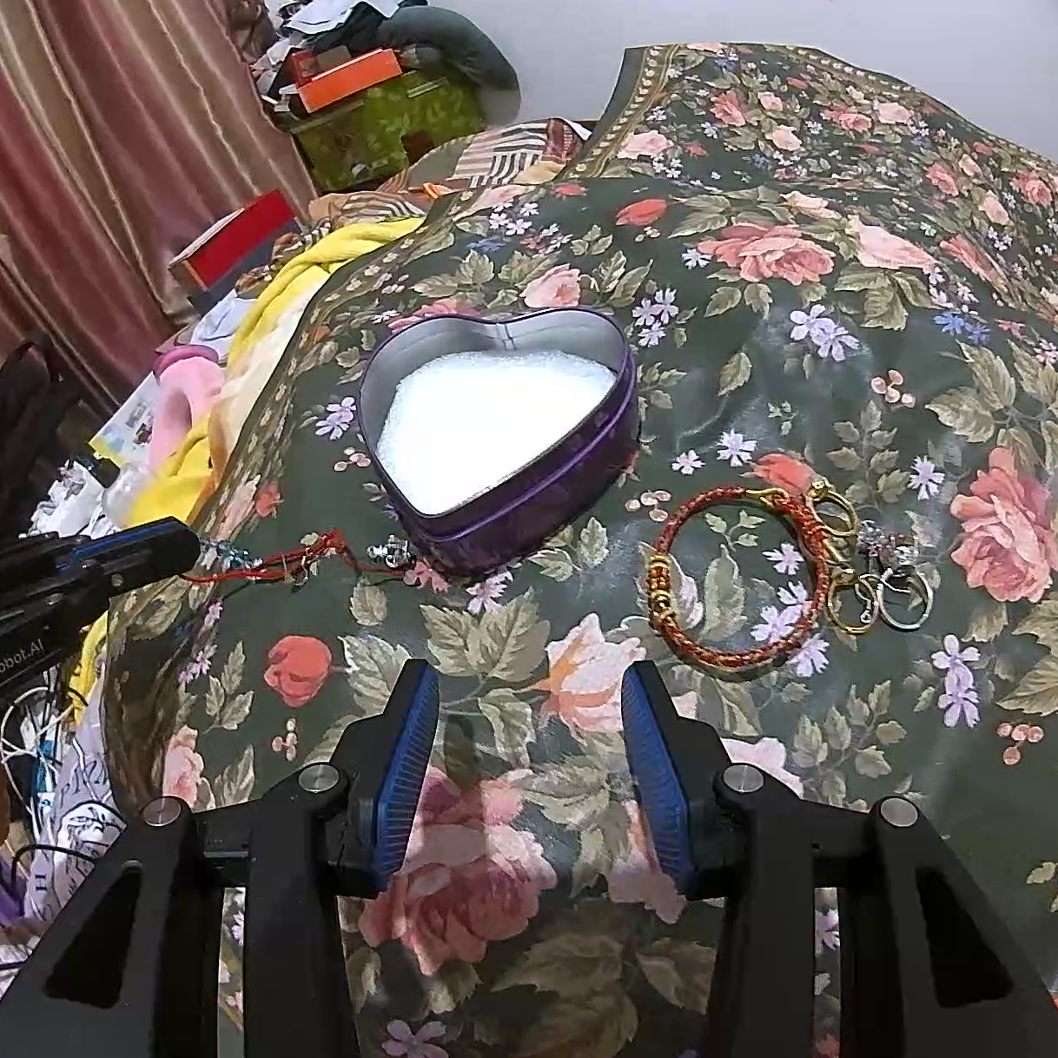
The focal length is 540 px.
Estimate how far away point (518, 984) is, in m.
0.102
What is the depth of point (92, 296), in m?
1.065
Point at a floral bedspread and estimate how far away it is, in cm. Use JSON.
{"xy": [846, 282], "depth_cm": 18.1}
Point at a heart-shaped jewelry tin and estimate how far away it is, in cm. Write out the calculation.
Location: (504, 522)
Edge pixels: (381, 477), (636, 369)
Size in the image = √((636 - 381)² + (477 - 369)²) = 277 px
Real size ≈ 9.1 cm
Distance = focal length × real size / size in the image = 540 × 9.1 / 277 = 17.7 cm
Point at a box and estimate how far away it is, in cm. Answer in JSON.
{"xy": [373, 134], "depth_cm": 114.9}
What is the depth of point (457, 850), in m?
0.126
